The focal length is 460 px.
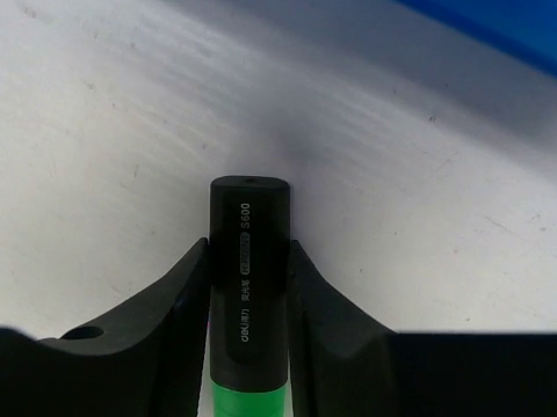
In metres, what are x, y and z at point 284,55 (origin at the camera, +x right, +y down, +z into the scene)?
(0.002, -0.042, 0.124)

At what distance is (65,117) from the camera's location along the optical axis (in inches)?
5.40

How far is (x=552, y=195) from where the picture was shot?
13.4cm

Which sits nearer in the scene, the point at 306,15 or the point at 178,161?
the point at 306,15

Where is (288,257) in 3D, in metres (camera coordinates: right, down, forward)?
(0.003, 0.015, 0.138)

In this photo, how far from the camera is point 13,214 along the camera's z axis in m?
0.153

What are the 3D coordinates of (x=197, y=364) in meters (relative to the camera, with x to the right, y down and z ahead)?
(-0.020, 0.038, 0.110)

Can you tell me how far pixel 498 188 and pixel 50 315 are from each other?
162 millimetres

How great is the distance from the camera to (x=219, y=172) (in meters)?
0.140

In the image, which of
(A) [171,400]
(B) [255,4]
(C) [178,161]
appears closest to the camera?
(A) [171,400]

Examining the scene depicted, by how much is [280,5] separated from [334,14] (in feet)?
0.048

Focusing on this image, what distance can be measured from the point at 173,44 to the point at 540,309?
143 mm

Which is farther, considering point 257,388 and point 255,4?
point 257,388

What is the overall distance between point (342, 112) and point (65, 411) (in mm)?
104

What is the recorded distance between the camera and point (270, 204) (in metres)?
0.133

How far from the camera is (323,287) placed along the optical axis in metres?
0.104

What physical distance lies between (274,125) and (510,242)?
81 millimetres

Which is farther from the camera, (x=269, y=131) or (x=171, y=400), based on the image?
(x=269, y=131)

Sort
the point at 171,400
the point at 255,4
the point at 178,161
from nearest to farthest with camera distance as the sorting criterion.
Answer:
the point at 171,400
the point at 255,4
the point at 178,161

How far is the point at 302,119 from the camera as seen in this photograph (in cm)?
13.2

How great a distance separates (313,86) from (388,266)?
0.207 feet

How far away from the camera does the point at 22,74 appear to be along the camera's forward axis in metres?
0.133

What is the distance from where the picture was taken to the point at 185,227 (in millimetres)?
149
